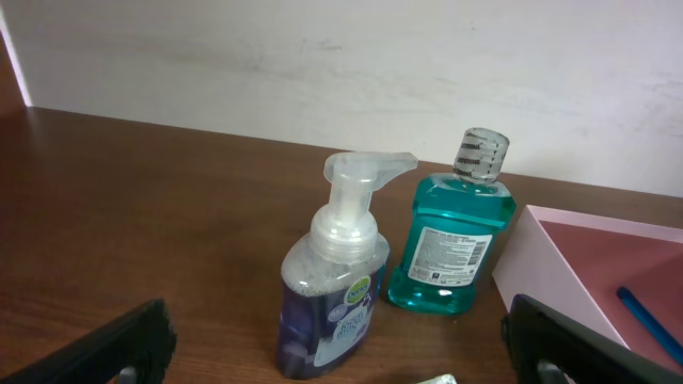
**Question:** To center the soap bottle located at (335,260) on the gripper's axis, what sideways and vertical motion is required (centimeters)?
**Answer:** left by 0.3, down by 5.4

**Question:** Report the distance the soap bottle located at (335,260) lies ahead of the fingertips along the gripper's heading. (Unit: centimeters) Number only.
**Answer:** 9.5

